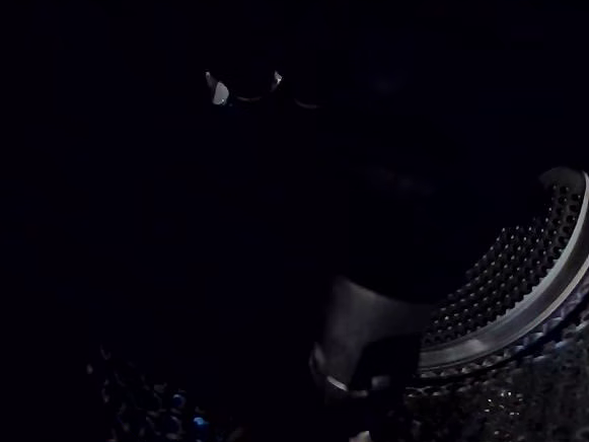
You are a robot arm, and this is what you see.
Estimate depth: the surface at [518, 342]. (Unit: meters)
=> 0.365 m
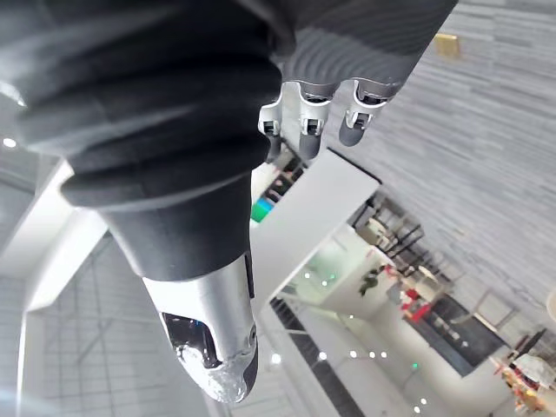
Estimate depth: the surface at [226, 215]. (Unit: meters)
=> 0.062 m
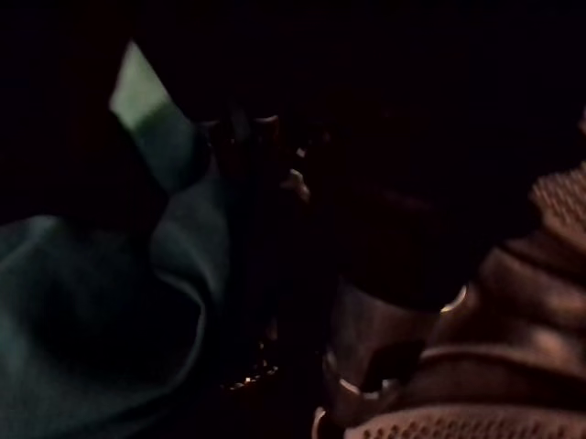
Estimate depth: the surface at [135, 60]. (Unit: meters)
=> 0.068 m
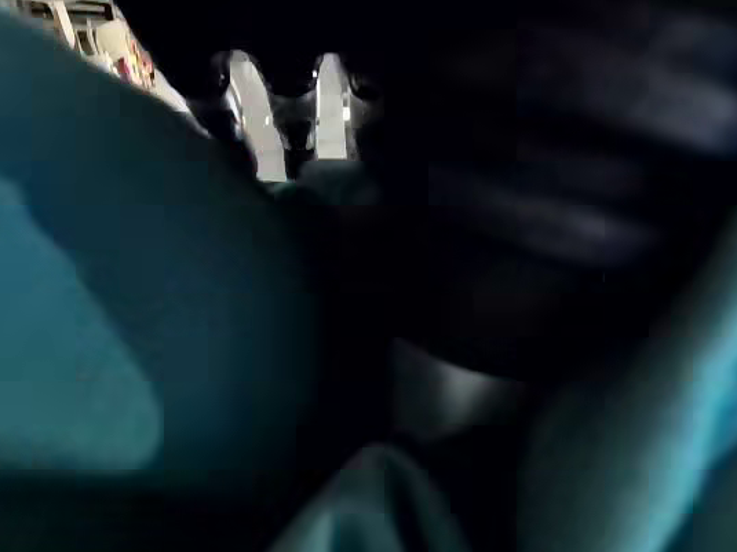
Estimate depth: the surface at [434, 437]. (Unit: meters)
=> 0.070 m
